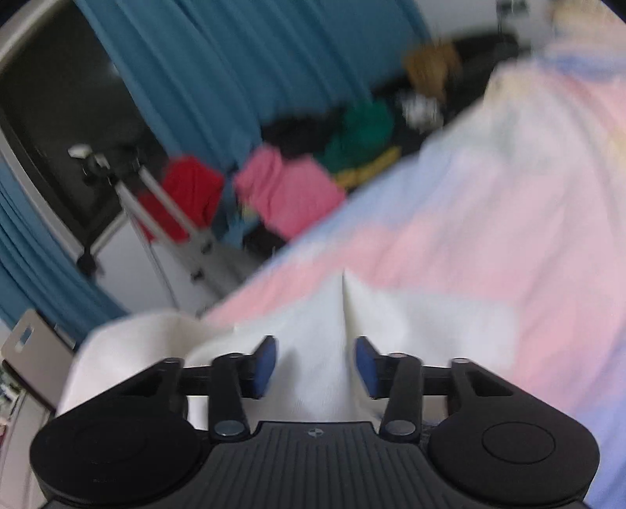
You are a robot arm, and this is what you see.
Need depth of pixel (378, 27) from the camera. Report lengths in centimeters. around 119.4 cm
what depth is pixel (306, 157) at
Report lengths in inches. around 44.6 in
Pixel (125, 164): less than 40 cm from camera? no
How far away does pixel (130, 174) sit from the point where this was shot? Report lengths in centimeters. around 79.4 cm
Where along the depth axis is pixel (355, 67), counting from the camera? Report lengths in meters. around 1.268 m
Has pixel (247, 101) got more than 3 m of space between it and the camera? no
